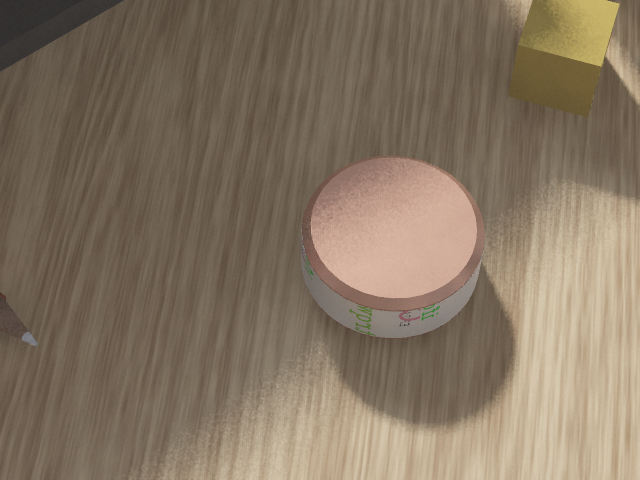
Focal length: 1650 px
Query: Does the gap between the lens and the point at (103, 466) exceed 100 centimeters?
Result: No.
Query: Tell me if the can seen at (391, 246) is nearer to the camera than 60 centimeters.
Result: No.
Query: Give me the depth of the point at (457, 190). [cm]
Result: 77.4 centimeters.
Query: Tell me the distance from the viewpoint to the cube seen at (563, 53). [cm]
Result: 81.0 centimeters.
Query: I need to know if the point at (205, 1) is closer than 43 centimeters to the camera.
Result: No.
Query: If I drew a straight line from the cube seen at (563, 53) to the point at (103, 466), how long would it be? [cm]
Result: 29.9 centimeters.
